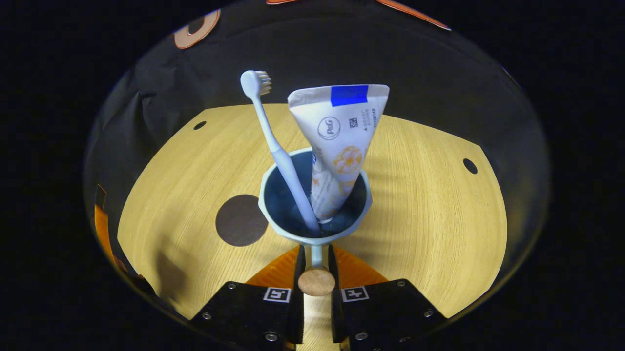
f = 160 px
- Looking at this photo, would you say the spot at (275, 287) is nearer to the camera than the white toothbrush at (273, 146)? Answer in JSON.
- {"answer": true}
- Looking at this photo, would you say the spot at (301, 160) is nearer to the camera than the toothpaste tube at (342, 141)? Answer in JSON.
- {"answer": false}
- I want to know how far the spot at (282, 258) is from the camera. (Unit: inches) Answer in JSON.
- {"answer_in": 4.3}
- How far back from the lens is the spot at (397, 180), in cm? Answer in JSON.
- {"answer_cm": 23.4}
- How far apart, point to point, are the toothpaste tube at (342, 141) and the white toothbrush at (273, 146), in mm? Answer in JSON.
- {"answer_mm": 54}
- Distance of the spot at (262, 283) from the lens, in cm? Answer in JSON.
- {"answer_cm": 7.2}
